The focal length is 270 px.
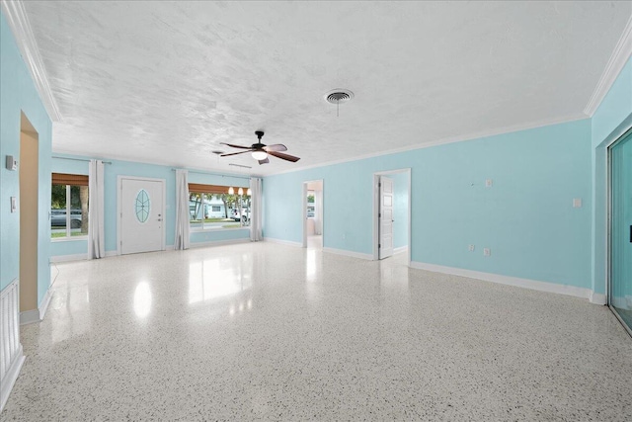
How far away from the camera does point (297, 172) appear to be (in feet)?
27.5

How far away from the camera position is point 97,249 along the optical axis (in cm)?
640

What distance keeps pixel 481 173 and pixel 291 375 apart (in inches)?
171

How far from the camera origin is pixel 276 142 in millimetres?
5164

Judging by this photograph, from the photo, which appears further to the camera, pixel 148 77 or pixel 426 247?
pixel 426 247

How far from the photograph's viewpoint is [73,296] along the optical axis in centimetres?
365

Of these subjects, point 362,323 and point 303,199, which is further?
point 303,199

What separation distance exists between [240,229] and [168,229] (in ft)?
7.61

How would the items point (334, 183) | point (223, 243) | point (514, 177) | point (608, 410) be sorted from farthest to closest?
point (223, 243) → point (334, 183) → point (514, 177) → point (608, 410)

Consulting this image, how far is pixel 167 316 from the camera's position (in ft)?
9.85

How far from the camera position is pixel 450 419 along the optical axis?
5.10 ft

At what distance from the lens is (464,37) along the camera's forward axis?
2068 millimetres

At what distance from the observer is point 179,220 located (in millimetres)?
7785

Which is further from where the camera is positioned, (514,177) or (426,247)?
(426,247)

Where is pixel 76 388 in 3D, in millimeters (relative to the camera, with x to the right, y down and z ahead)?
(-1611, 1195, 1807)

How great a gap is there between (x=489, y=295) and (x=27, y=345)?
510cm

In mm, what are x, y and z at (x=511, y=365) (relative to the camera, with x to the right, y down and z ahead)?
(1510, 1193, 2080)

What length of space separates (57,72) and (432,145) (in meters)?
5.39

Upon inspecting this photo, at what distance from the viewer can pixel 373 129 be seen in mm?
4426

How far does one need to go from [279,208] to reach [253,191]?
1.18 meters

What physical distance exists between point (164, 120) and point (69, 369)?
3.18 meters

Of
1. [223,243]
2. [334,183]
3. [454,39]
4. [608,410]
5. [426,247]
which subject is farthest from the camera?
[223,243]

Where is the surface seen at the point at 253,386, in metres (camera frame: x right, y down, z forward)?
(-0.43, 1.20, 1.83)
